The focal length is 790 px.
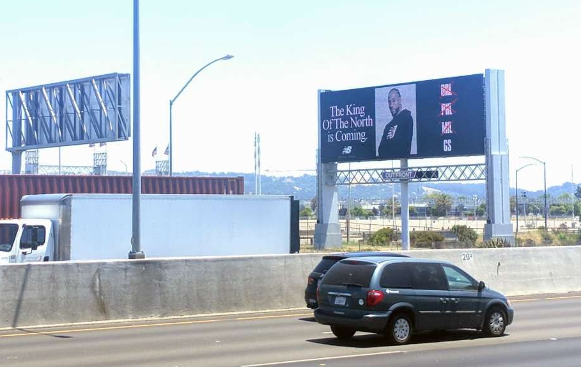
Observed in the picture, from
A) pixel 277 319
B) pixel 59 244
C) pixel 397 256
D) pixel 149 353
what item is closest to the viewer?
pixel 149 353

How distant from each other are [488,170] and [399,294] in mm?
34050

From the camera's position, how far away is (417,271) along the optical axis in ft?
47.1

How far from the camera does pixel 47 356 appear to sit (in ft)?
40.7

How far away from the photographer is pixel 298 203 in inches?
1102

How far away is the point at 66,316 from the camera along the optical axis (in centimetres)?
1674

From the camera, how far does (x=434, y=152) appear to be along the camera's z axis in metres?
47.8

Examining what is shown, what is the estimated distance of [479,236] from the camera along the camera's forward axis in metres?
63.3

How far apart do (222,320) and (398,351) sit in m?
5.94

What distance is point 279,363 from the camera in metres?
11.8

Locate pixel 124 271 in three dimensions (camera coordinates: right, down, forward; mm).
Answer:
(-3713, 1957, 17583)

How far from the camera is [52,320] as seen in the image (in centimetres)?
1652

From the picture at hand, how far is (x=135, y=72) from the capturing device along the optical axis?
1875 centimetres

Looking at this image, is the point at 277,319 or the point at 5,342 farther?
the point at 277,319

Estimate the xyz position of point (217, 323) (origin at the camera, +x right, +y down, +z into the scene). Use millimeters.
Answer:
(-1605, 3069, 17331)

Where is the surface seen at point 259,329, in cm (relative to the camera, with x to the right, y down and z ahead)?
(-63, 297, 1605)

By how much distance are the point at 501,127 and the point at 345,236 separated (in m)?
33.1

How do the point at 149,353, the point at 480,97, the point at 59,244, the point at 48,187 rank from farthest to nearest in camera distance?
the point at 480,97
the point at 48,187
the point at 59,244
the point at 149,353

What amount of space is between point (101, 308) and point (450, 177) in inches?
1348

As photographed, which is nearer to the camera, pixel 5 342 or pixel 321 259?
pixel 5 342

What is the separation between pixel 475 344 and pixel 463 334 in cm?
148

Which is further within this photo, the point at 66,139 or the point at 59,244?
the point at 66,139

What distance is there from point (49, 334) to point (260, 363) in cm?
560
